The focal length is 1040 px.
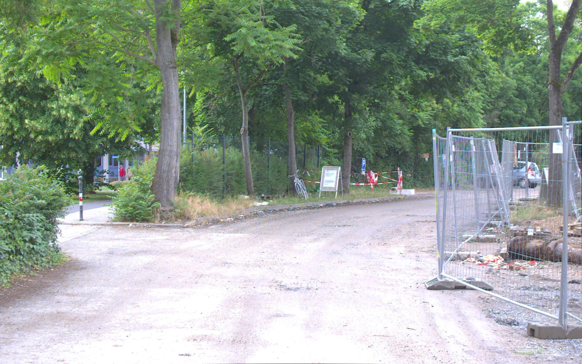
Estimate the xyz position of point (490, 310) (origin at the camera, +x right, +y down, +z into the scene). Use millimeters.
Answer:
(2186, 1417, 11245)

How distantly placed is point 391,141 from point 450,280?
40.2 metres

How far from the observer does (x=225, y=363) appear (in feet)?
26.4

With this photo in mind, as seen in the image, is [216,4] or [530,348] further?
[216,4]

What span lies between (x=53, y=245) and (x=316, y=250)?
4.97 m

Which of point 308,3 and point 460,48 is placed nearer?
point 308,3

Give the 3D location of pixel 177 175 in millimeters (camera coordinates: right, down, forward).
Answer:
(-2580, -68, 24019)

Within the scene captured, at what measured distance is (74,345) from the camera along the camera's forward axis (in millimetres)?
8640

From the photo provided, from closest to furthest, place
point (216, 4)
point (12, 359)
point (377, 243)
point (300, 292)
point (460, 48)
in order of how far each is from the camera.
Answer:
1. point (12, 359)
2. point (300, 292)
3. point (377, 243)
4. point (216, 4)
5. point (460, 48)

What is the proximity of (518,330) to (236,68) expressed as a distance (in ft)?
68.7

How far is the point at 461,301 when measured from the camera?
11755 millimetres

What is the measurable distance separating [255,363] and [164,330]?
1.62 meters

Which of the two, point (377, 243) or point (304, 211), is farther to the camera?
point (304, 211)

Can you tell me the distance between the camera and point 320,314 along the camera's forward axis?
10692 mm

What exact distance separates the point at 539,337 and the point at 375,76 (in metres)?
26.3

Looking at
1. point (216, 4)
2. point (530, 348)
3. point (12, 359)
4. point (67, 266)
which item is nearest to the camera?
point (12, 359)

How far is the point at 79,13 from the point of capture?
23.1 meters

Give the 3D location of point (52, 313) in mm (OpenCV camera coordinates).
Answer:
(-2343, 1330, 10284)

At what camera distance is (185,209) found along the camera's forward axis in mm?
23977

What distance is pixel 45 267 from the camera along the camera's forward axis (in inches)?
561

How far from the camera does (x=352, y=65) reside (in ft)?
110

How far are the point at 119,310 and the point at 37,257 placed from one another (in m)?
3.80

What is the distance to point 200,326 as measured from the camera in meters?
9.75
